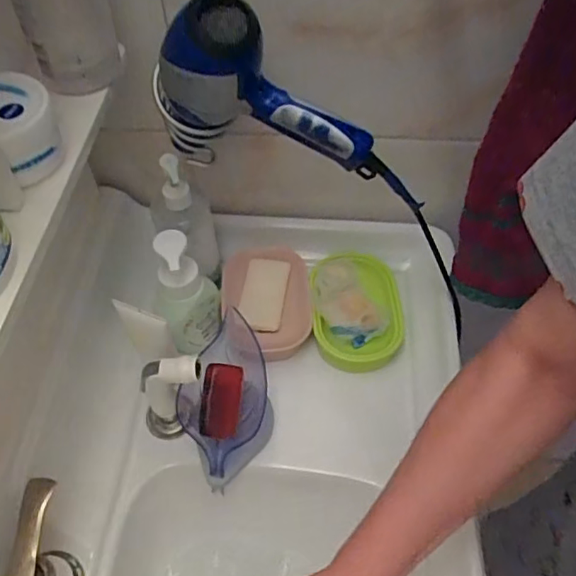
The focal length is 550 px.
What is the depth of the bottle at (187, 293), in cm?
61.7
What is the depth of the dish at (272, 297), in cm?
67.7
